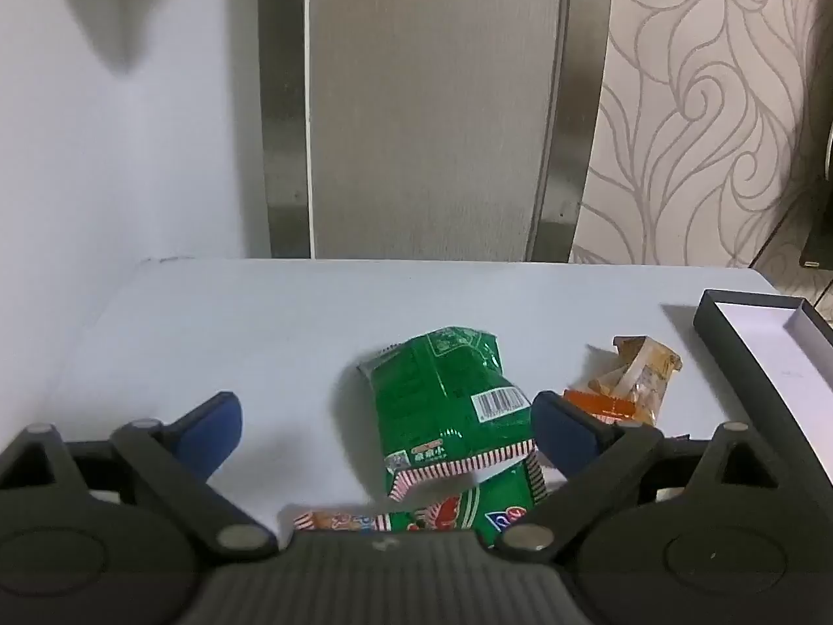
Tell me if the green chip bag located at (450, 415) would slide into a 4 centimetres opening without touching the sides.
No.
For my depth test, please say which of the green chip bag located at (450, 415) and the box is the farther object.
The box.
